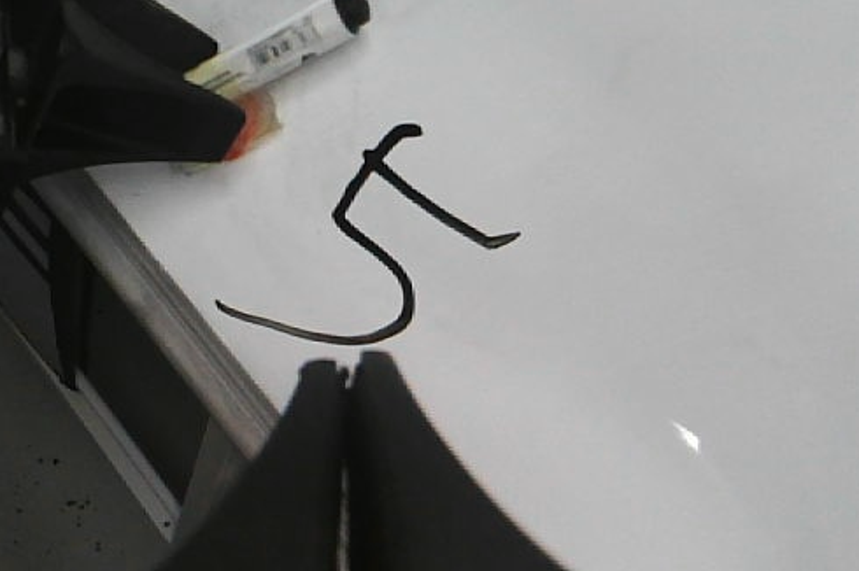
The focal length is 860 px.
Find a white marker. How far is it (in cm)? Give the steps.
Pixel: (333, 21)
Edge pixels: (271, 29), (292, 68)
Size in pixels = √((292 - 271)² + (68 - 29)²) = 44 px
Physical size ≈ 1.4 cm
Distance = focal length × physical size / size in pixels = 860 × 1.4 / 44 = 27.4 cm
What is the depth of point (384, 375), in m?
0.104
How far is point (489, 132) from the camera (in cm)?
28.0
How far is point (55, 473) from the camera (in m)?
1.110
